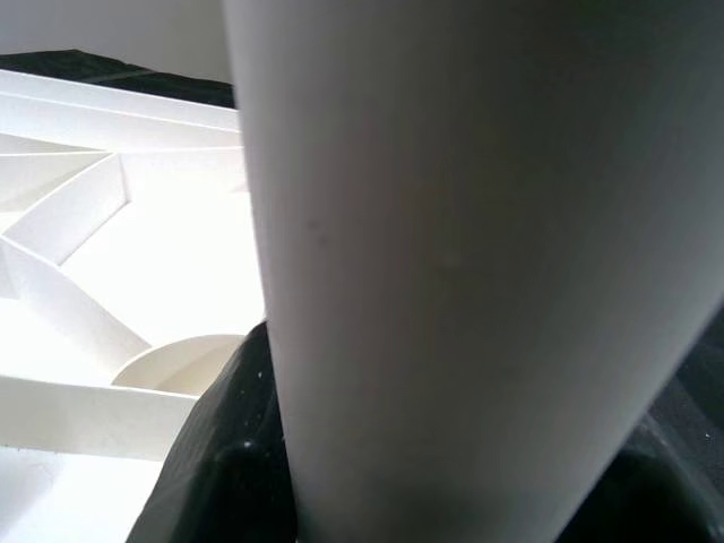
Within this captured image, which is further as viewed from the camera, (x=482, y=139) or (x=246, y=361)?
(x=246, y=361)

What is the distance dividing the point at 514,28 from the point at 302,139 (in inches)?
0.86

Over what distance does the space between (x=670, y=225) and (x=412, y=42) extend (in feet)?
0.106

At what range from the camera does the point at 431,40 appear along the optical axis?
3.9cm

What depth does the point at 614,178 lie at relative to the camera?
0.043 meters

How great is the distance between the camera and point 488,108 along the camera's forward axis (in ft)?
0.133

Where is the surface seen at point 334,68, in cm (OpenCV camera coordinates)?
(-0.2, -1.8, 4.2)

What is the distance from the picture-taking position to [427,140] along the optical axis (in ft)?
0.139

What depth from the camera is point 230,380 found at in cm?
6.4

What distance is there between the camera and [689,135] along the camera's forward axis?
0.138ft

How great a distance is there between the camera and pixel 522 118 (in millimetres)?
41

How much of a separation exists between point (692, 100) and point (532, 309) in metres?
0.024

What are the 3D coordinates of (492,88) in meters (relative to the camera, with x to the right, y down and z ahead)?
(0.011, -0.015, 0.040)

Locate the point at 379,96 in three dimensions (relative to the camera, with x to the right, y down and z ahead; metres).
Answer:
(0.002, -0.015, 0.042)

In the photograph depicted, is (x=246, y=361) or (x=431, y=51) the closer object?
(x=431, y=51)

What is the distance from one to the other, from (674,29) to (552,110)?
0.011 meters

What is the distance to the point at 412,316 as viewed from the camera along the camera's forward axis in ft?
0.168

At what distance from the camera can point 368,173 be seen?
4.5 cm

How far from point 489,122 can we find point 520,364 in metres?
0.028

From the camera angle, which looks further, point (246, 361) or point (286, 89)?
point (246, 361)
